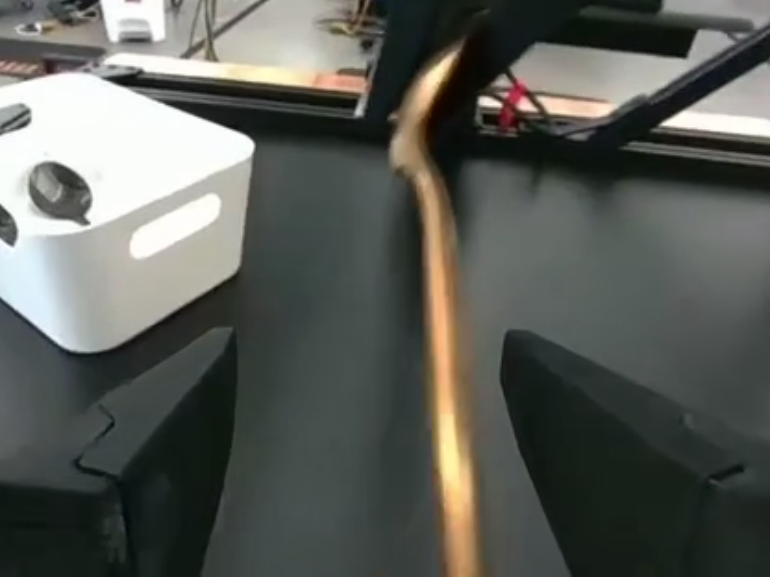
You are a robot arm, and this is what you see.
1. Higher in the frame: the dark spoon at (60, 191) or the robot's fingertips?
the dark spoon at (60, 191)
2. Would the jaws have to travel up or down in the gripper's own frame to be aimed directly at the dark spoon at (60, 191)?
down
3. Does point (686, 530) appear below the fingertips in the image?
yes
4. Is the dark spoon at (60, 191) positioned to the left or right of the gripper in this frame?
left
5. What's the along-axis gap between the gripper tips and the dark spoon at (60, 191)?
around 29.8 centimeters
